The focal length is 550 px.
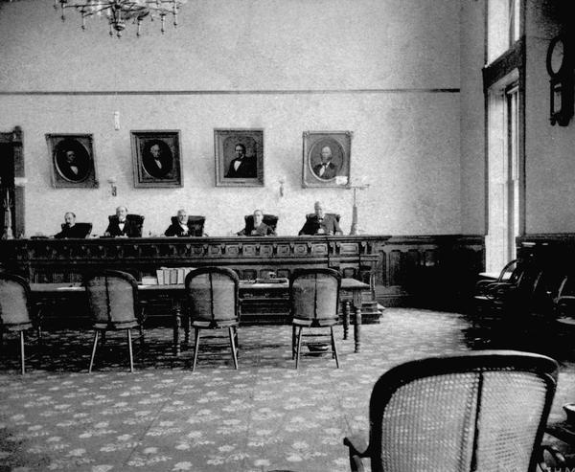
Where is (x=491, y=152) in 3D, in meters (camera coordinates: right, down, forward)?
(3.48, -1.43, 9.46)

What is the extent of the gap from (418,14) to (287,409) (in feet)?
29.2

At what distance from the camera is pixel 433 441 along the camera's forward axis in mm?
1599

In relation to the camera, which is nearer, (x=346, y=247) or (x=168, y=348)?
(x=168, y=348)

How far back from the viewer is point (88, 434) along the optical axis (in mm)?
3695

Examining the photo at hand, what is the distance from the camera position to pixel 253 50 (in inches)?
420

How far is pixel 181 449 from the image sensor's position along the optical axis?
3408mm

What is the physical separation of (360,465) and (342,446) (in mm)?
1829

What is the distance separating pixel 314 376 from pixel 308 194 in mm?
5953

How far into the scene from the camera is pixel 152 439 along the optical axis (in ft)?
11.8

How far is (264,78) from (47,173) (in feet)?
15.0

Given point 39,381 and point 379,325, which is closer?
point 39,381

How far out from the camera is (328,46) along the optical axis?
1067cm

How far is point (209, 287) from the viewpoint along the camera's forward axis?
5.30m

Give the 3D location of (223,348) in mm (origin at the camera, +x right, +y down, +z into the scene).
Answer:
(-741, 1304, 6438)

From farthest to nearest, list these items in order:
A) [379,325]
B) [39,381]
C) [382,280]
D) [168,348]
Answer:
[382,280]
[379,325]
[168,348]
[39,381]

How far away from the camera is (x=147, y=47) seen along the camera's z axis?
1062cm

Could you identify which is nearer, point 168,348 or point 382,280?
point 168,348

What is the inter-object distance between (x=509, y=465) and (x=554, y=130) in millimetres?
6333

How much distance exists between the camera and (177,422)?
3.92 metres

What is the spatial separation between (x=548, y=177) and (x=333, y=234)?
3219 millimetres

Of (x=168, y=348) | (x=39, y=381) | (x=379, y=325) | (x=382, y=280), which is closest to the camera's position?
(x=39, y=381)

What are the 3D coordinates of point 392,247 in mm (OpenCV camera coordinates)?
(2027, 222, 10688)
